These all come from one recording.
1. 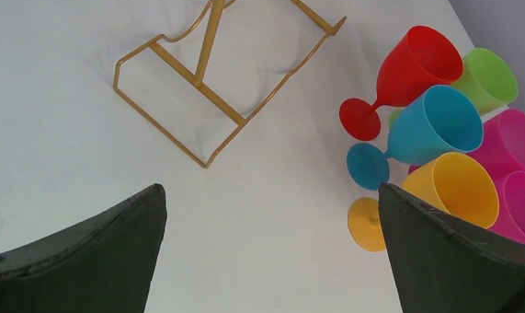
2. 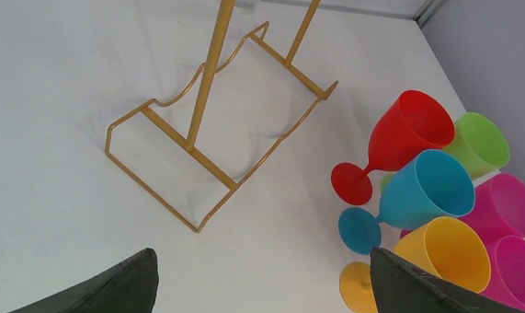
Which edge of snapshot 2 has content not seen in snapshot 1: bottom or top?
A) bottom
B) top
B) top
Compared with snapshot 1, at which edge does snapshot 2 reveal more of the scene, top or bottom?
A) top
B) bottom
A) top
